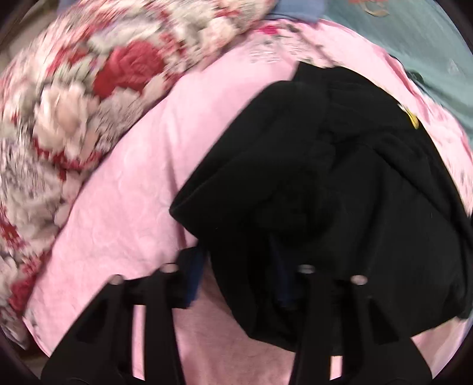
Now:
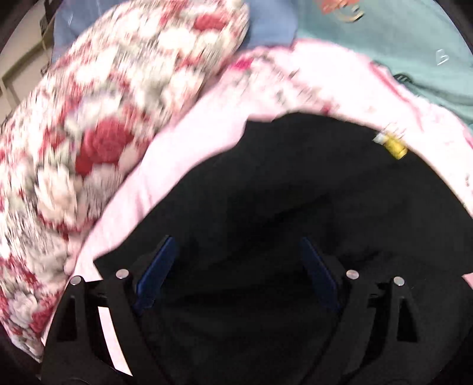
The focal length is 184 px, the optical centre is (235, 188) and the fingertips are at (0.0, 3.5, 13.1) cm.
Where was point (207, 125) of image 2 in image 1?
[244, 69]
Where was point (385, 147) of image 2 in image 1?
[407, 114]
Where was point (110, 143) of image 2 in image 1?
[140, 66]
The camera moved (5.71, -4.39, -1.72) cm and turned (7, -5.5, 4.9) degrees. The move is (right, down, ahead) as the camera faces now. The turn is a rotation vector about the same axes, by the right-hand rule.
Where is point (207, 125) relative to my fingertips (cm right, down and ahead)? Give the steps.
Same point in image 1: (244, 69)
Lens distortion: significant, but it mostly cancels in the depth
With the camera's turn undone = (244, 69) rotated by (-7, 5.5, -4.9) degrees = (252, 97)
Disparity in x = 252 - 207 = 45 px
Pixels from centre = 252 - 235 = 17 px
Depth = (focal length * move right - pixels from centre * move ahead) / disparity = (184 * 5.71 - 17 * (-1.72)) / 45 = (1050.64 - (-29.24)) / 45 = 1079.88 / 45 = 24.0 cm
Right of the camera ≈ -3.8 cm
Down from the camera ≈ -8.7 cm
From the fingertips = (right, down, depth) - fingertips = (-3.8, -8.7, 24.0) - (0.0, 3.5, 13.1) = (-3.8, -12.2, 10.9) cm
Between the fingers? no
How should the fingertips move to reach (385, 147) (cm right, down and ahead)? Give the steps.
Same point in image 1: (407, 114)
Lens distortion: too large to triangulate
Estimated depth ≈ 16.7 cm
Right of the camera ≈ 18.7 cm
Down from the camera ≈ -5.2 cm
From the fingertips = (right, down, depth) - fingertips = (18.7, -5.2, 16.7) - (0.0, 3.5, 13.1) = (18.7, -8.7, 3.6) cm
Between the fingers? no
